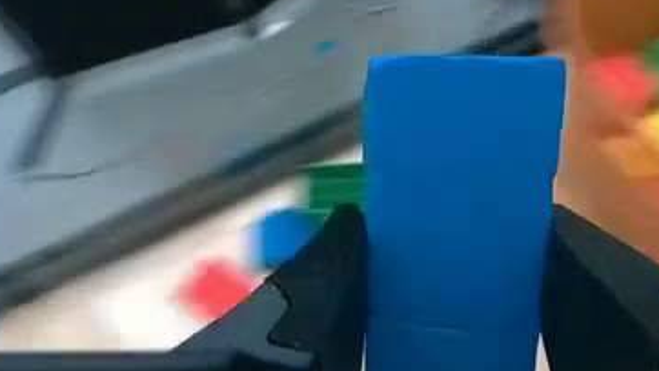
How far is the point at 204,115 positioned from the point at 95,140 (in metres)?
0.27

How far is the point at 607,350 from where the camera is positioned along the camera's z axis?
0.228 ft

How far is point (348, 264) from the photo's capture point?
0.08 m

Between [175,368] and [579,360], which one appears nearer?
[175,368]

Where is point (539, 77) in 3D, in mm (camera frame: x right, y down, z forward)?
(32, -16, 85)

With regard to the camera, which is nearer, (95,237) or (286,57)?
(95,237)

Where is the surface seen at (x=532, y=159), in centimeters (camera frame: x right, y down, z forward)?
(3.1, -0.4, 8.8)

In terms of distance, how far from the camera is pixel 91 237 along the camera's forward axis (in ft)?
1.22

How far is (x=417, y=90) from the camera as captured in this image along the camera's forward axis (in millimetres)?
88

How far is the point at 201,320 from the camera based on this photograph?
349 mm

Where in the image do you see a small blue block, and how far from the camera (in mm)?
(463, 237), 93 mm

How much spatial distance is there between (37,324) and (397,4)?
131.8 centimetres

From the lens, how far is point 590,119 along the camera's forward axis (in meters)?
0.27

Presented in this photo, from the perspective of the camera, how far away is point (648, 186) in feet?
0.84

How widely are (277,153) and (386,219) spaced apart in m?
0.28

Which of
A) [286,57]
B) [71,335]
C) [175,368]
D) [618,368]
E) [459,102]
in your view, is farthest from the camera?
[286,57]

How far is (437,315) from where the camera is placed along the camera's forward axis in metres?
0.10

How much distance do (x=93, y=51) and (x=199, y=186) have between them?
1297 mm
